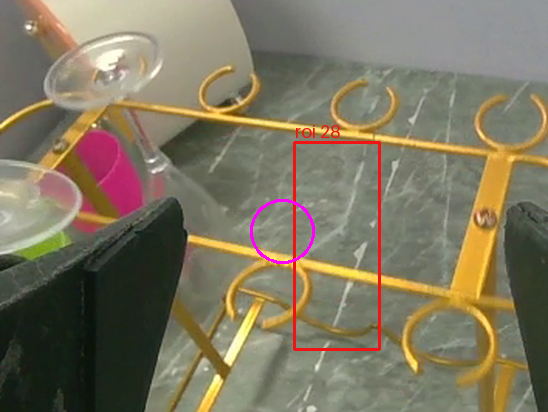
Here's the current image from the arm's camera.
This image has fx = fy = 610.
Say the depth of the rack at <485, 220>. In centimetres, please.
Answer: approx. 24.7 centimetres
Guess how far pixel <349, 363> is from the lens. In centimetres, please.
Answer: approx. 57.8 centimetres
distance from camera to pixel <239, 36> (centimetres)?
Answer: approx. 70.2 centimetres
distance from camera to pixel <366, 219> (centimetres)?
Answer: approx. 66.5 centimetres
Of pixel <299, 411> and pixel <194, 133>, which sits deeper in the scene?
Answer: pixel <194, 133>
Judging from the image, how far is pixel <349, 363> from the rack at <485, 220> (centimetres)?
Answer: approx. 36.0 centimetres
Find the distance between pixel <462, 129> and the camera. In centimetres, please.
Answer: approx. 70.0 centimetres
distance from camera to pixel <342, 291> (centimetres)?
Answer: approx. 62.4 centimetres
